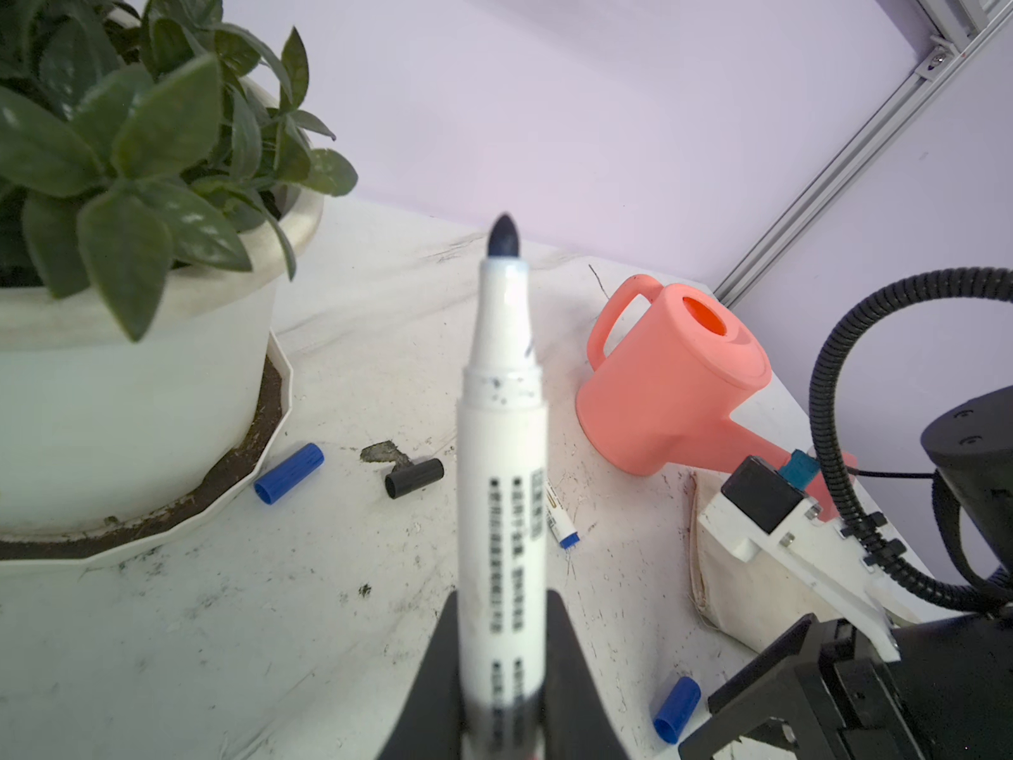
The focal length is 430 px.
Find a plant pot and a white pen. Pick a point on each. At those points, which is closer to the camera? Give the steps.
Plant pot: pixel (72, 425), depth ≈ 13.3 cm
White pen: pixel (486, 489), depth ≈ 5.5 cm
Compare the depths: 5.5 < 13.3
Closer: white pen
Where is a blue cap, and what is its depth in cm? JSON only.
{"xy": [300, 465], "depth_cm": 22.8}
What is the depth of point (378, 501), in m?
0.248
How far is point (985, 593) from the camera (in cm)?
17.6
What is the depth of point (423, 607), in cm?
22.4
